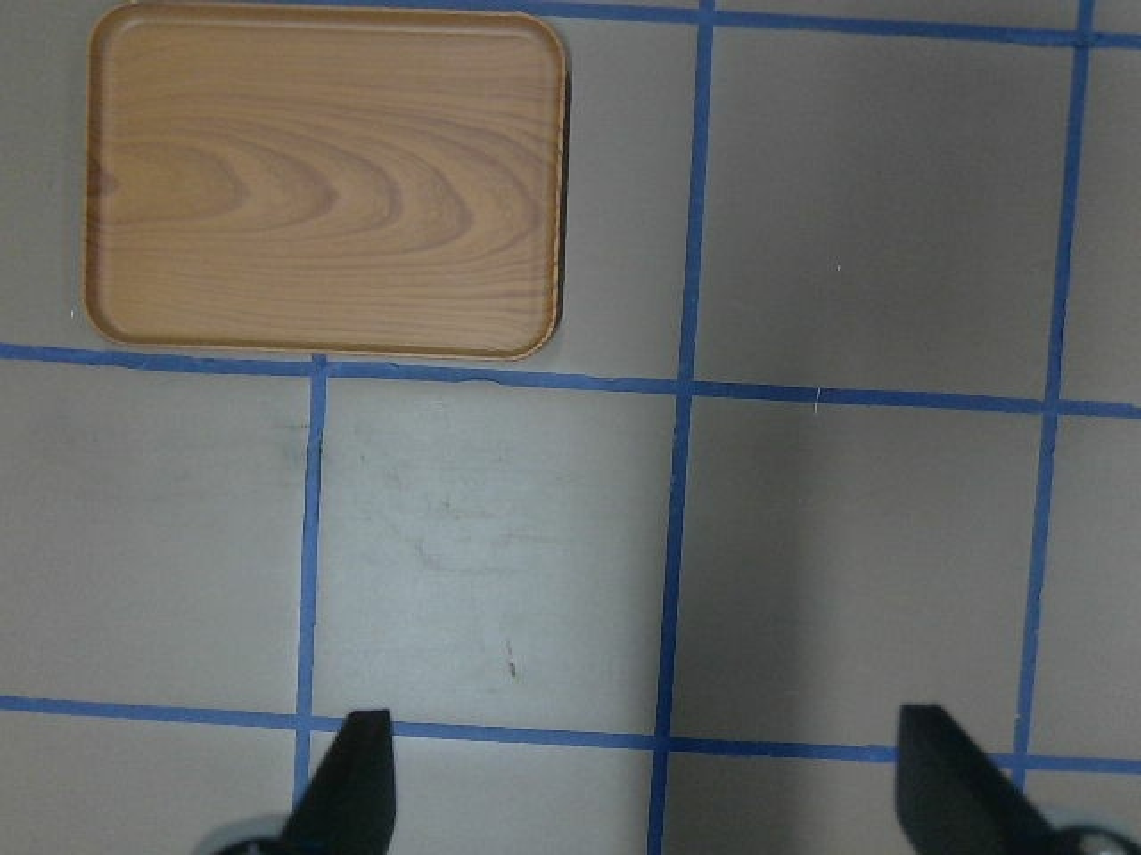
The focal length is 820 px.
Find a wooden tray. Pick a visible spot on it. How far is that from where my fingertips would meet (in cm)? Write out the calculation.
Where the fingertips would meet: at (639, 726), depth ≈ 16.0 cm
Wooden tray: at (318, 179), depth ≈ 53.5 cm
Forward = object depth − fingertip depth = 53.5 − 16.0 = 37.5 cm
Right of the fingertips ≈ -18.1 cm
Down from the fingertips ≈ -21.9 cm
Total distance = √(forward² + right² + down²) = √(37.5² + (-18.1)² + (-21.9)²) = 47.0 cm
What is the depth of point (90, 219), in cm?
53.7
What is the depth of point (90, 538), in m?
0.548
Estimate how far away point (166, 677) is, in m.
0.552
